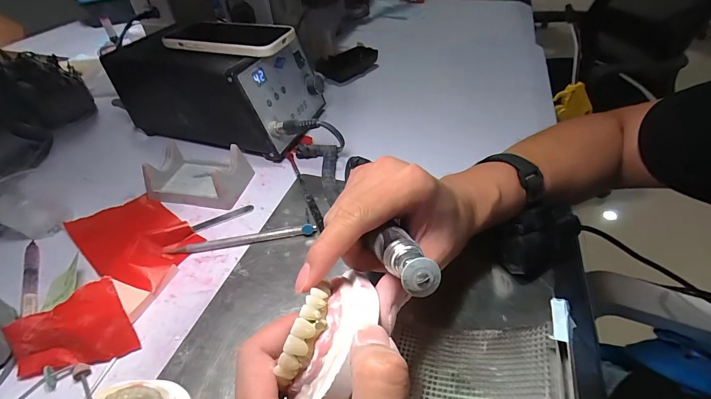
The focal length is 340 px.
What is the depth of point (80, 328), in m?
0.242
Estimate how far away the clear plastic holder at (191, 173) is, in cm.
38.1
